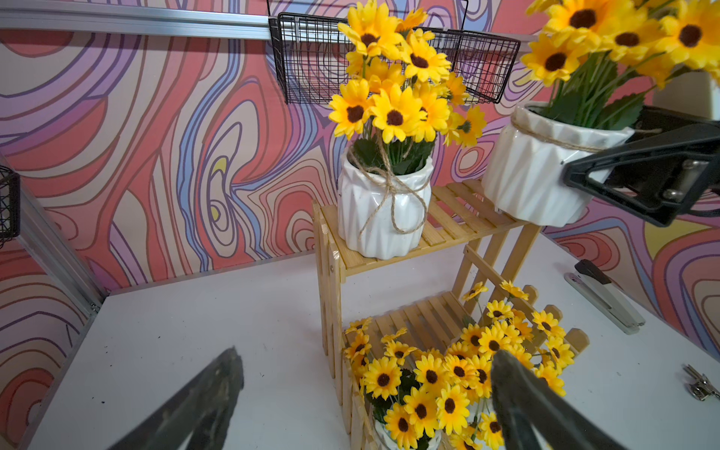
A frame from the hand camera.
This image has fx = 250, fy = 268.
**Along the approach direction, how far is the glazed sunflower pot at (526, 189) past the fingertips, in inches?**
about 6 in

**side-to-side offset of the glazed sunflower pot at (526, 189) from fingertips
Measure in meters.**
right: 0.15 m

